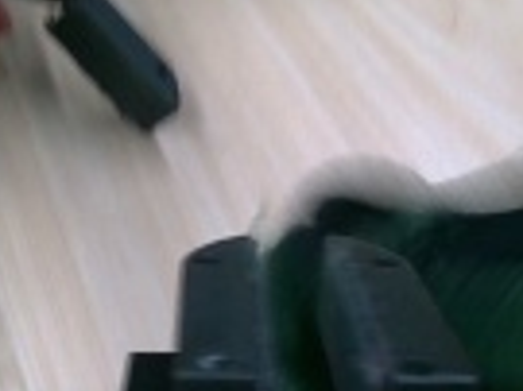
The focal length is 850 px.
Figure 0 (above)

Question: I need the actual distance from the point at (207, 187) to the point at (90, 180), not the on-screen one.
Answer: ~3.4 cm

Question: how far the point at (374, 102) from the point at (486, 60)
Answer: ~3.7 cm

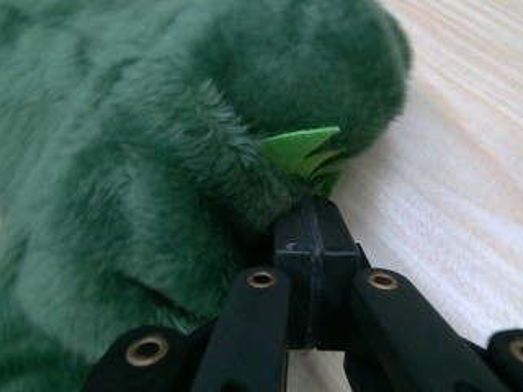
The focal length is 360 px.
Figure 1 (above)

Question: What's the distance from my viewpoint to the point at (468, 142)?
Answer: ~13.2 cm

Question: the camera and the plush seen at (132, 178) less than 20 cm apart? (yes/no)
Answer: Yes

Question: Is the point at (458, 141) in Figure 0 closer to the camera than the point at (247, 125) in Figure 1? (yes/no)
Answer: No

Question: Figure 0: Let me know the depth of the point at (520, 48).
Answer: ~25.6 cm

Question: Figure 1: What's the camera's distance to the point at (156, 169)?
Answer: ~7.5 cm

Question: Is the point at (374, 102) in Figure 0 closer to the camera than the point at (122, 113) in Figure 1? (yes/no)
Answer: No

